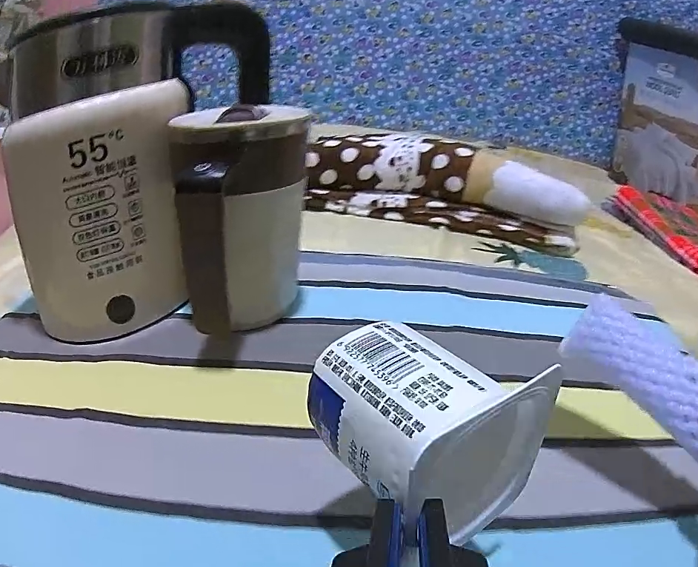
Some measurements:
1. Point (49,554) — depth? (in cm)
14.3 centimeters.
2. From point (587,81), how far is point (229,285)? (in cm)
143.4 centimeters.
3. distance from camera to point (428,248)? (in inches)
24.4 inches.
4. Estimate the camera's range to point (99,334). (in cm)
28.1 centimeters.
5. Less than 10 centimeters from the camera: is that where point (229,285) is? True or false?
False.
